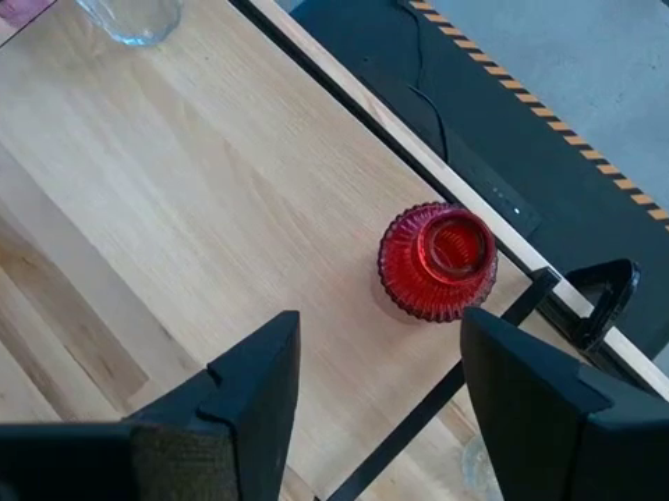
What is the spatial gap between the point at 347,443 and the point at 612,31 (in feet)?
5.302

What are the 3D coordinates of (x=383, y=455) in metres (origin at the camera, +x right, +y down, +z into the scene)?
(0.028, 0.115, 0.251)

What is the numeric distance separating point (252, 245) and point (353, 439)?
143 mm

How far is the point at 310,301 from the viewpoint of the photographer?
0.303 meters

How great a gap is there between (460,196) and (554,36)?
125.4 centimetres

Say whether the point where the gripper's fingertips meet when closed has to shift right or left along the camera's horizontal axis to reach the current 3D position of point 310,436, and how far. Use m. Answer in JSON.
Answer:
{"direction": "left", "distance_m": 0.027}

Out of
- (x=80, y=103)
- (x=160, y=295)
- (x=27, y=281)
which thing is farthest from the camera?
(x=27, y=281)

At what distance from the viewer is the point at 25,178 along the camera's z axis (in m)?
0.483

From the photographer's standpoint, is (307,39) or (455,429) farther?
(307,39)

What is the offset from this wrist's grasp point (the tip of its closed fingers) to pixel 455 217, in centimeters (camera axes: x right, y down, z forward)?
(3.7, -3.2, 7.3)

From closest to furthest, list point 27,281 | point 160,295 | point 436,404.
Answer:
point 436,404
point 160,295
point 27,281

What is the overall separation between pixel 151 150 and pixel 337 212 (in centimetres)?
14.2

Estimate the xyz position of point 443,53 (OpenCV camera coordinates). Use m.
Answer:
(0.336, -0.604, 1.377)

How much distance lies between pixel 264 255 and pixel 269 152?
0.074 meters

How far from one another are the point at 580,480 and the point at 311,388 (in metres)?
0.244

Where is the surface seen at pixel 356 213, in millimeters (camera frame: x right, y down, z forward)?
(15, -25, 312)

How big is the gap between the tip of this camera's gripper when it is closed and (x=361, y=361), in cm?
19.3

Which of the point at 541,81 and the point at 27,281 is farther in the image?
the point at 541,81

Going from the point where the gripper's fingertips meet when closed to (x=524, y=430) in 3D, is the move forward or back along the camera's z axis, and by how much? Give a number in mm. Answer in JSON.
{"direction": "back", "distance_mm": 34}

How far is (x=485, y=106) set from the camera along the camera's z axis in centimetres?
134.1

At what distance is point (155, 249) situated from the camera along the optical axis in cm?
31.3

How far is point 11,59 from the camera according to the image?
342 millimetres

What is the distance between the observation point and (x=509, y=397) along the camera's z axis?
80 millimetres

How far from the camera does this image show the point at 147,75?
33.6cm

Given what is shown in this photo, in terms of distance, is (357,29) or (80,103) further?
(357,29)

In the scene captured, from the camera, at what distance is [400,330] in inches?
11.67

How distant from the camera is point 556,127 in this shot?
1320 mm
